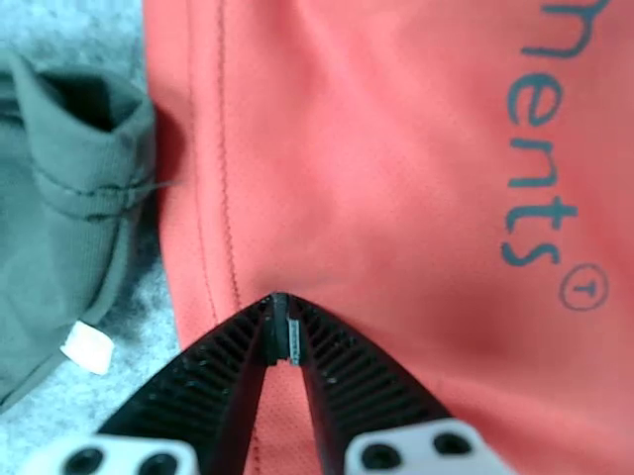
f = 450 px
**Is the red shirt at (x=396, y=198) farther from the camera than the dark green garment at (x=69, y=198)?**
Yes

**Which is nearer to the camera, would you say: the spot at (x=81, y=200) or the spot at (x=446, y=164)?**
The spot at (x=81, y=200)

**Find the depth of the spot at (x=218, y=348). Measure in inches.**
3.9 in

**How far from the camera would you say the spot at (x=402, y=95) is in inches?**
4.1 in

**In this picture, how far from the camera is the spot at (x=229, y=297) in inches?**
4.6 in

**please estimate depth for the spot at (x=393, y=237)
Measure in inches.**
4.5 in

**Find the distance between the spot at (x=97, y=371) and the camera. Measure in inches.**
4.7 in

